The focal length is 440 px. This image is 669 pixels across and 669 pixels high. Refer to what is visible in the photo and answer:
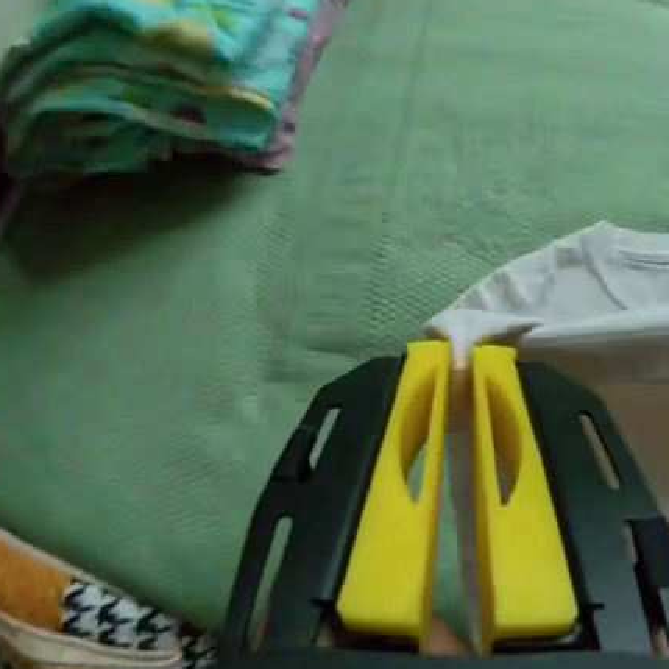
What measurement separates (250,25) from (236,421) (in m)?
0.429

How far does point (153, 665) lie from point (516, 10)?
3.274 feet

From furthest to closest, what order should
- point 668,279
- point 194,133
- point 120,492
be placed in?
point 194,133
point 120,492
point 668,279

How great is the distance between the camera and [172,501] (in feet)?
1.252

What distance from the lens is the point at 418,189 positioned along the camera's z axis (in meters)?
0.452

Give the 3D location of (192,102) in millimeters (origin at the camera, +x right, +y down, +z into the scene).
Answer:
(-173, -258, 462)

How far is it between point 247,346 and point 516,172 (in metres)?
0.333

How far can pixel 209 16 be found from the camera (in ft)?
1.384

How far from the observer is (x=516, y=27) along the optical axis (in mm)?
551

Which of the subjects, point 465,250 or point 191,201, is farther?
point 191,201

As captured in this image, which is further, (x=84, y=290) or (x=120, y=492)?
(x=84, y=290)

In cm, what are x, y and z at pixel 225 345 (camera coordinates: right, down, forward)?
(-10.8, 0.9, 43.5)

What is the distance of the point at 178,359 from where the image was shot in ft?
1.444

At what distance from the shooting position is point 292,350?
0.419 m

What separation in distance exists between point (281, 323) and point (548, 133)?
369mm

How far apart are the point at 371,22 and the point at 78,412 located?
0.694 m

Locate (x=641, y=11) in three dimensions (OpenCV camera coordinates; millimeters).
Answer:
(484, -599, 524)

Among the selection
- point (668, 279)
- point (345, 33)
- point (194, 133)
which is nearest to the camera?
point (668, 279)

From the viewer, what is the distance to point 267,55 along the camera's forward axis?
1.567 feet

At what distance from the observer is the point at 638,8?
0.530m

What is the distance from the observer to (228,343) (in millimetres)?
435

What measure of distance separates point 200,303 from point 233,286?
3.9cm

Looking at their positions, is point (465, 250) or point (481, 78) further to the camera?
point (481, 78)
